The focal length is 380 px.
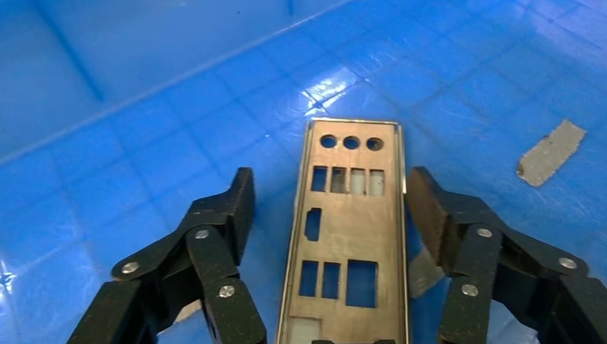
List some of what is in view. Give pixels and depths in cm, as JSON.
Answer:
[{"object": "plate", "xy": [343, 232], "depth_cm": 18.5}]

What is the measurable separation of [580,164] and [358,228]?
5.09 inches

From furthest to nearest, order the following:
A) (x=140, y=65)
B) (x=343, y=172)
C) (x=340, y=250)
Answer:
(x=140, y=65) > (x=343, y=172) > (x=340, y=250)

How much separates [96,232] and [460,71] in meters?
0.245

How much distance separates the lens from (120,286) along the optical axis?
0.099 m

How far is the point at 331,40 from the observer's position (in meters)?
0.285

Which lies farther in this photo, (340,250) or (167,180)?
(167,180)

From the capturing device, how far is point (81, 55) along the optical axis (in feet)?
0.731

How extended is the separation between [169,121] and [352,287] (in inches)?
6.30

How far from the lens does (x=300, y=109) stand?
24.3 cm

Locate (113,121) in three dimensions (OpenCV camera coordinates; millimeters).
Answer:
(-128, -34, 251)

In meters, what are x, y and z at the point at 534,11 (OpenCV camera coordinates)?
(0.179, -0.124, 0.286)

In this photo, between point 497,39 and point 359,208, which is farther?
point 497,39

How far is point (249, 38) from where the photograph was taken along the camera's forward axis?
0.923 feet

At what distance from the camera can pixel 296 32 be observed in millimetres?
296

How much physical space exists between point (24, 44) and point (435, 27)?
0.270 m

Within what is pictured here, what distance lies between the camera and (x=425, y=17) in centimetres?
29.3

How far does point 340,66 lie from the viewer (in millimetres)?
265
